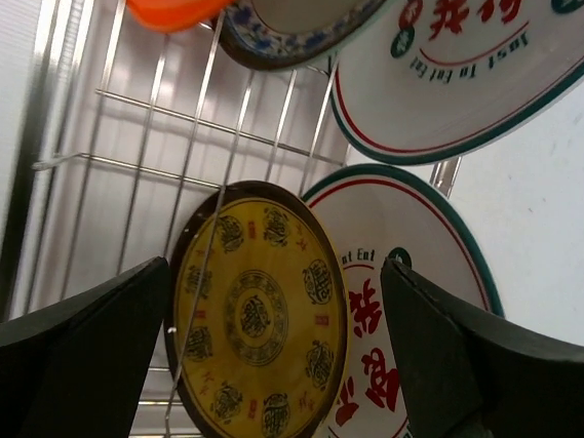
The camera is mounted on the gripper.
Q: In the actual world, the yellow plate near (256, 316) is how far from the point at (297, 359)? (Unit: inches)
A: 1.5
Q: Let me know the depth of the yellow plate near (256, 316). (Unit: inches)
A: 9.2
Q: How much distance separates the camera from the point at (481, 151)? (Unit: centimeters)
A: 39.0
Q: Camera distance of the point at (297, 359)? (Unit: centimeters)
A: 20.7
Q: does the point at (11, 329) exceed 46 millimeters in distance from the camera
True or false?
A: True.
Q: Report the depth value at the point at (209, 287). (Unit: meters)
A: 0.260
